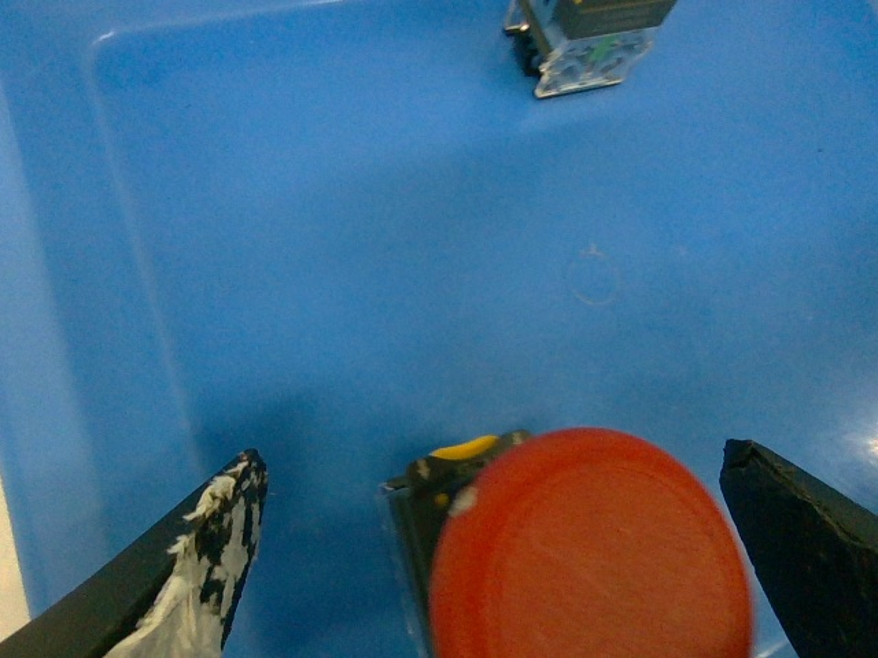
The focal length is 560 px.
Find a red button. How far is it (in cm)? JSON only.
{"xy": [590, 550], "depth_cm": 6.1}
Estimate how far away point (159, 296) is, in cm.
13.0
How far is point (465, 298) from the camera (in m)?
0.146
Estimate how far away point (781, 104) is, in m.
0.195
